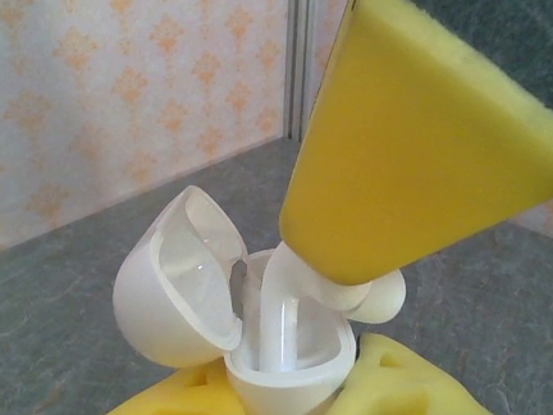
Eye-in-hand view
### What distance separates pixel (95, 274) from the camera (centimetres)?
I'd say 59.4 cm.

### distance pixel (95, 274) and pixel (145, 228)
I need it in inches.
They're about 4.2 in apart.

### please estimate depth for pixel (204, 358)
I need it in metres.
Around 0.074 m.

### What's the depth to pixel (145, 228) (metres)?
Maybe 0.682 m.

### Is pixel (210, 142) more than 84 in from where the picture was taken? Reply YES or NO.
NO

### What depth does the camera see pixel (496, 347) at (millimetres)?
It's 512 mm away.

